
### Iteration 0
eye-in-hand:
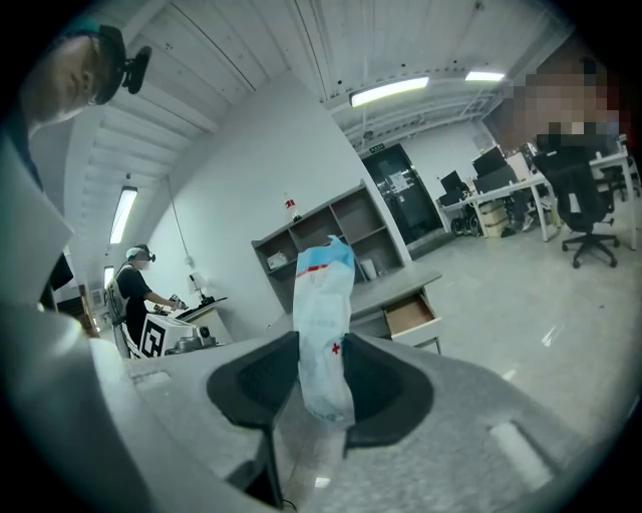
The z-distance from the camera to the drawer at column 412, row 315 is 23.8 in.
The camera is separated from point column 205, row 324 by 33.6 in.
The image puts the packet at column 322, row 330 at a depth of 4.1 in.

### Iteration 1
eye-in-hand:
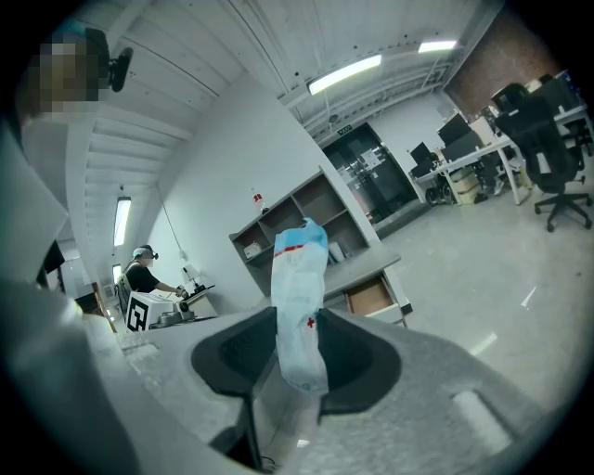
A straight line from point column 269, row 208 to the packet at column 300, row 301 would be 36.2 in long.

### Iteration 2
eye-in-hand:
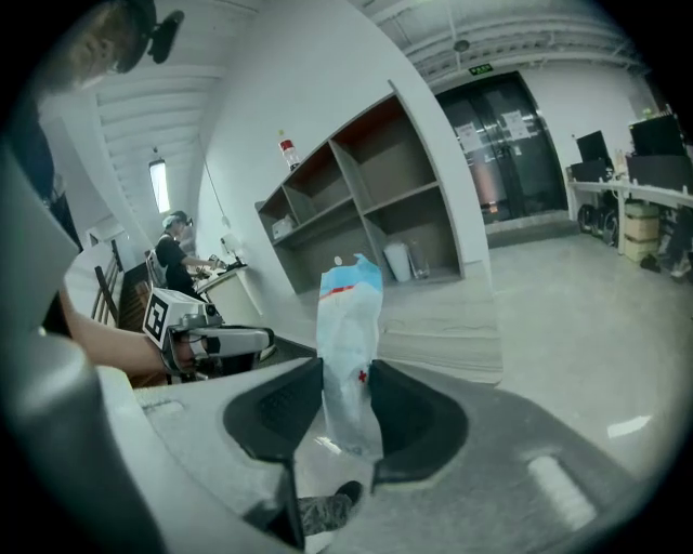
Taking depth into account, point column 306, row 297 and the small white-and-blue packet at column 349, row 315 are 31.2 in apart.
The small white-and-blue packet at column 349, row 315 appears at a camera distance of 3.9 in.
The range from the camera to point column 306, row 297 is 33.6 in.
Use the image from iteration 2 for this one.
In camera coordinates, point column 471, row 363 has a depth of 7.7 in.
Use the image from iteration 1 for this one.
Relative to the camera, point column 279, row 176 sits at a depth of 39.4 in.
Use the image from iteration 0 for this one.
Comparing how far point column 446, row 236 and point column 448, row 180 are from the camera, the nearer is point column 448, row 180.
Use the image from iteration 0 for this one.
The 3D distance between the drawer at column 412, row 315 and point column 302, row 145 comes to 51.5 in.
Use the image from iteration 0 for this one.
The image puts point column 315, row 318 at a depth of 4.2 in.
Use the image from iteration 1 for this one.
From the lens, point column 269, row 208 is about 37.7 in away.
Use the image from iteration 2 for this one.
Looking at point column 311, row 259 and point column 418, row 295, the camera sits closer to point column 418, row 295.
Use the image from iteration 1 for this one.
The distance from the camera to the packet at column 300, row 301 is 4.0 in.
